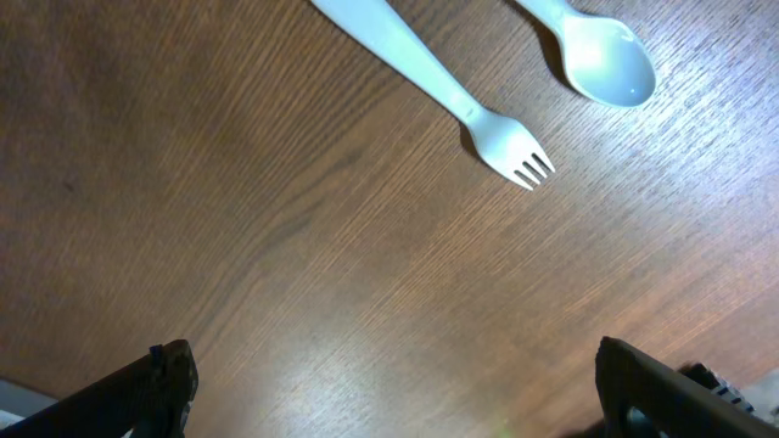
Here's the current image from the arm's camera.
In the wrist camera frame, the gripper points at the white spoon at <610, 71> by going up.
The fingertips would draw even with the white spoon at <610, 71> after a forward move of 12.9 cm.
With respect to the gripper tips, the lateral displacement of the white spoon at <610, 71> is 10.7 cm to the right.
